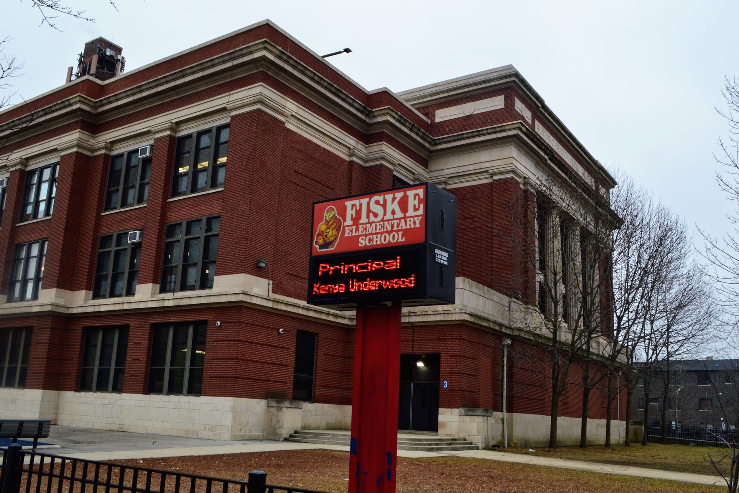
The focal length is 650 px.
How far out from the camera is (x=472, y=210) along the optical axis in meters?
32.4

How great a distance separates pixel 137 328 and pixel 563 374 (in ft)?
58.8

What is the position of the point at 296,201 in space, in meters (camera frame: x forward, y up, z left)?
(26.71, 1.86, 3.02)

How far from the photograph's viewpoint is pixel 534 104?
113 feet

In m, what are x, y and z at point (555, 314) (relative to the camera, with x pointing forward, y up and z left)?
(27.03, -2.84, -7.80)

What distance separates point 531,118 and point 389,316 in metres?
27.8

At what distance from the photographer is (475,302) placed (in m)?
26.1

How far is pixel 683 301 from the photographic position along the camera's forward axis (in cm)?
3661

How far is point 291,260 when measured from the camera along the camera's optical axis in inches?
1027

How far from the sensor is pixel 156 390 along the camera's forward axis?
25.2 meters

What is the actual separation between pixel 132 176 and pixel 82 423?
35.7 ft

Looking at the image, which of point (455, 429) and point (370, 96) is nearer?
point (455, 429)

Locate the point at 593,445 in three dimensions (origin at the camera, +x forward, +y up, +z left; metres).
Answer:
(33.16, -10.23, -11.49)

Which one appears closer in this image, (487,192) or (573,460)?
(573,460)

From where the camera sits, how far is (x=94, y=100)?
98.7 ft

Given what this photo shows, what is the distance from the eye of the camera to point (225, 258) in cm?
2432

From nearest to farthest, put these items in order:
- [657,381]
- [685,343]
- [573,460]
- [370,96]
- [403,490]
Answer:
[403,490], [573,460], [370,96], [685,343], [657,381]

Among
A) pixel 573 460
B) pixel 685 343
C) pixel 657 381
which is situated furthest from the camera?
pixel 657 381

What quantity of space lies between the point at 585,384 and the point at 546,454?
16.1 feet

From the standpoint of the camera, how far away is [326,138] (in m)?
28.6

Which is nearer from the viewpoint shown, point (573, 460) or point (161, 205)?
point (573, 460)

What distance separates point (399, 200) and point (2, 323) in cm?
2890

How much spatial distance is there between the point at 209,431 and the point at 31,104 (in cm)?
2099
